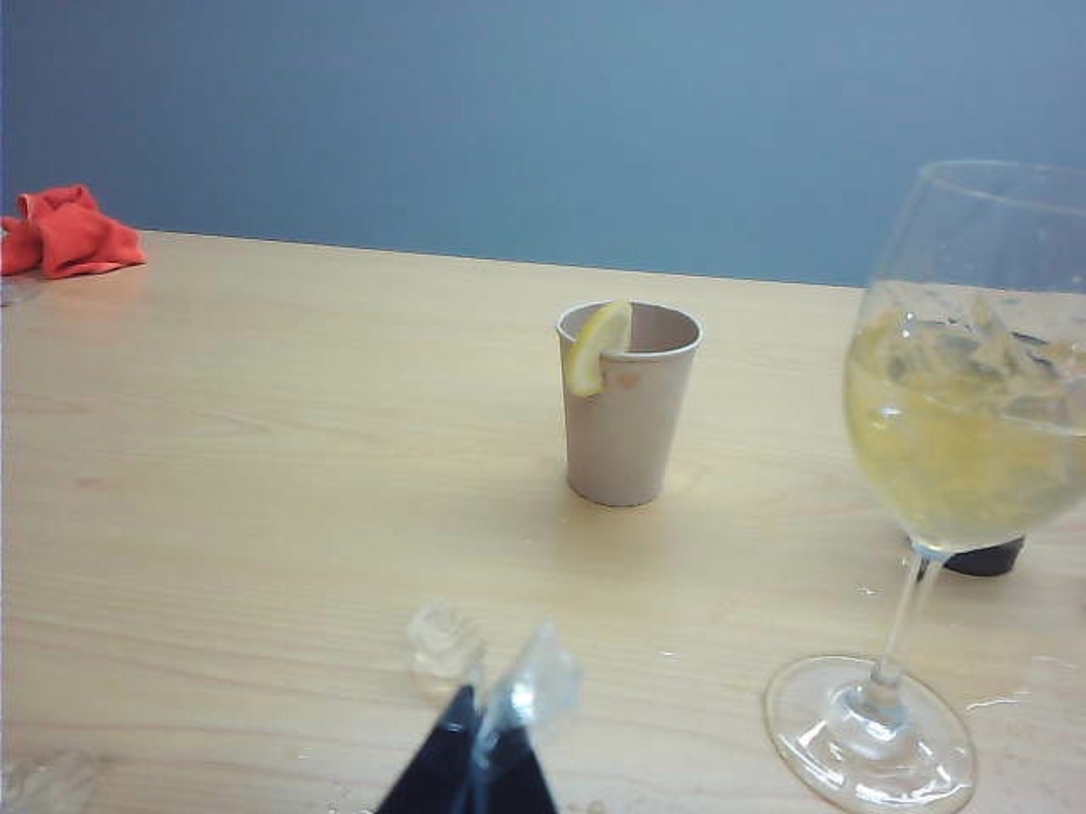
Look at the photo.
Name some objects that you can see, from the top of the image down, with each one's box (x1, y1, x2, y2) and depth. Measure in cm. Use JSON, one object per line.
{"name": "wine glass", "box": [764, 161, 1086, 814], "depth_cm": 19.9}
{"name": "red cloth", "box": [0, 185, 146, 278], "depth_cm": 67.5}
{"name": "lemon slice", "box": [565, 300, 633, 397], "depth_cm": 35.2}
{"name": "paper cup", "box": [557, 302, 703, 507], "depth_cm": 38.4}

